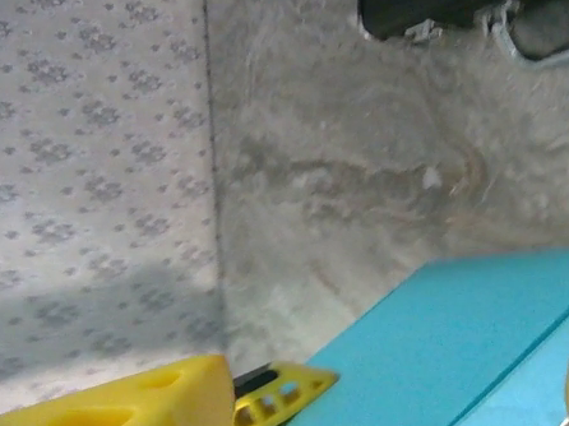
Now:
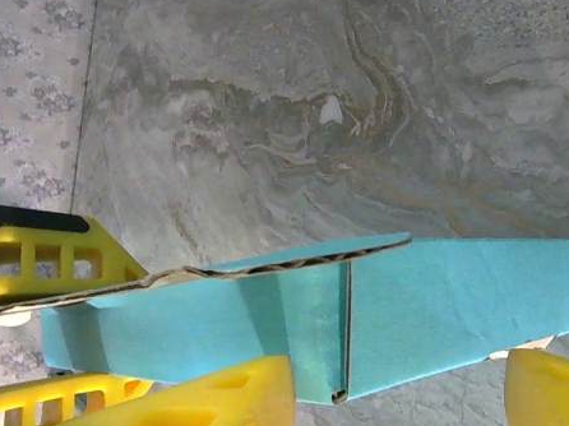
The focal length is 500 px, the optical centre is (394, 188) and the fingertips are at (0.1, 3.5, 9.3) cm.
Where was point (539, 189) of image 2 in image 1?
out of view
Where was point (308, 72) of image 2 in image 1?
[407, 148]
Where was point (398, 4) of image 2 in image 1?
[469, 93]
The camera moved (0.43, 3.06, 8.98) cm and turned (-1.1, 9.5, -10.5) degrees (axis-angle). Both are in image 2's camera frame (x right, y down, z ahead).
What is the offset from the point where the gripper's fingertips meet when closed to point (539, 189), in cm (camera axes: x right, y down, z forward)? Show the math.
Match in image 1: out of view, so can't triangulate
Depth by eye ≈ 20.4 cm
Right of the camera = (x - centre x) · depth / focal length = (539 - 394) · 20.4 / 500 = 5.9 cm
Down from the camera = (y - centre y) · depth / focal length = (189 - 188) · 20.4 / 500 = 0.0 cm
Offset = (right, down, depth) - fingertips = (5.9, 0.0, 20.4) - (0.1, 3.5, 9.3) = (5.8, -3.5, 11.1) cm
Between the fingers? no
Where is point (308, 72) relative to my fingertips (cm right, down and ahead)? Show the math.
Match in image 1: (407, 148)
Lens distortion: small
With the camera's turn undone = (407, 148) rotated by (1.1, -9.5, 10.5) degrees = (332, 133)
Disparity in y = 133 - 72 = 61 px
Pixels from centre = 133 - 188 = -55 px
Depth = (focal length · move down - pixels from centre · move ahead) / disparity = (500 · 3.06 - (-55) · 8.98) / 61 = (1530 - (-493.9)) / 61 = 2023.9 / 61 = 33.2 cm
Right of the camera = (x - centre x) · depth / focal length = (308 - 394) · 33.2 / 500 = -5.7 cm
Down from the camera = (y - centre y) · depth / focal length = (72 - 188) · 33.2 / 500 = -7.7 cm
Offset = (right, down, depth) - fingertips = (-5.7, -7.7, 33.2) - (0.1, 3.5, 9.3) = (-5.8, -11.2, 23.9) cm
Between the fingers? no
